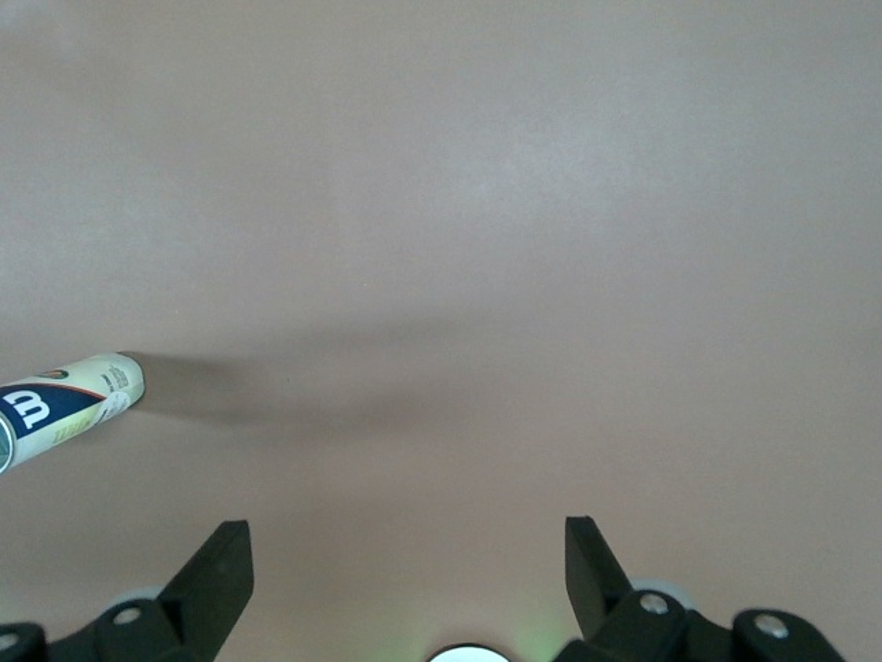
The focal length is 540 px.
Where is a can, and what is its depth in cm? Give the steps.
Pixel: (47, 407)
Endpoints: (46, 371), (77, 433)
Size in pixels = sqrt((77 - 46)**2 + (433 - 371)**2) = 69 px
True size ~ 7.1 cm
Depth = focal length * true size / size in pixels = 540 * 7.1 / 69 = 55.6 cm
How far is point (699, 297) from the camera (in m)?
0.618
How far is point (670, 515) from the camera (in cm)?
66.7
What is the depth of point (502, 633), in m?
0.705
